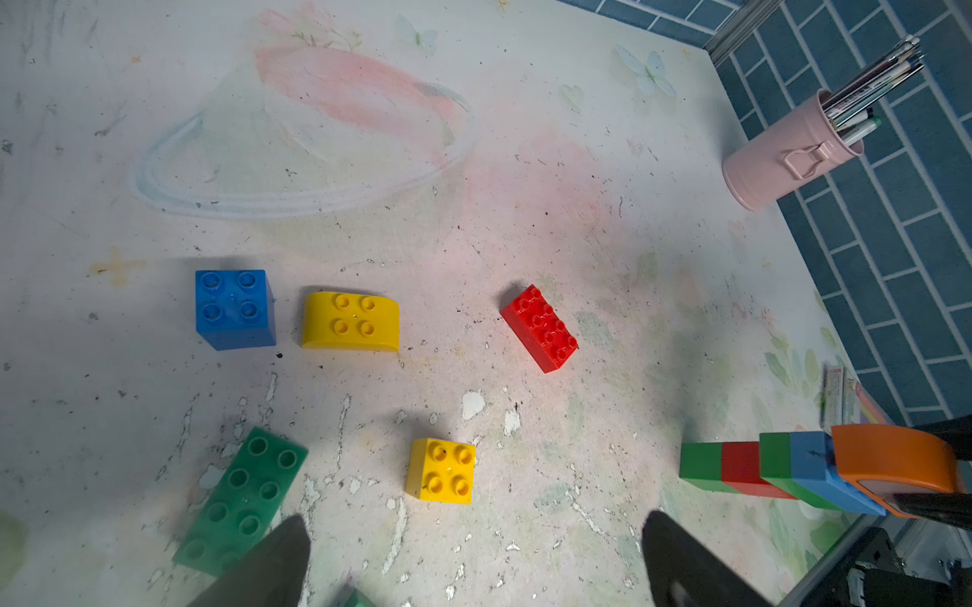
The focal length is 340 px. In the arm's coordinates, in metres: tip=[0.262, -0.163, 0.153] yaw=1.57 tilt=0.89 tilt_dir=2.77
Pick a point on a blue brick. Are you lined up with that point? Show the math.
Blue brick: pixel (234, 298)
Going straight down, the gripper lands at: (383, 482)
Gap right in the image ~ -0.093 m
Gap up in the image ~ 0.092 m
Image right, in the arm's axes = (cos(yaw), sin(yaw)) = (cos(1.57), sin(1.57)) = (0.001, 1.000)
Image up, in the arm's axes = (-sin(yaw), cos(yaw)) = (-1.000, 0.001)
Move = gap right * image right + gap up * image up = -0.093 * (0.001, 1.000) + 0.092 * (-1.000, 0.001) = (-0.092, -0.093) m
New position = tip + move = (0.262, -0.163) + (-0.092, -0.093) = (0.170, -0.256) m
Distance to move = sqrt((-0.092)**2 + (-0.093)**2) = 0.131 m
Lined up (within 0.02 m)? 0.131 >= 0.02, so no
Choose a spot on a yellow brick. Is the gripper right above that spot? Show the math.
Yellow brick: pixel (349, 321)
Going straight down, the gripper lands at: (383, 482)
Gap right in the image ~ -0.033 m
Gap up in the image ~ 0.093 m
Image right, in the arm's axes = (cos(yaw), sin(yaw)) = (cos(1.57), sin(1.57)) = (0.001, 1.000)
Image up, in the arm's axes = (-sin(yaw), cos(yaw)) = (-1.000, 0.001)
Move = gap right * image right + gap up * image up = -0.033 * (0.001, 1.000) + 0.093 * (-1.000, 0.001) = (-0.093, -0.033) m
New position = tip + move = (0.262, -0.163) + (-0.093, -0.033) = (0.169, -0.196) m
Distance to move = sqrt((-0.093)**2 + (-0.033)**2) = 0.099 m
Lined up (within 0.02 m)? 0.099 >= 0.02, so no
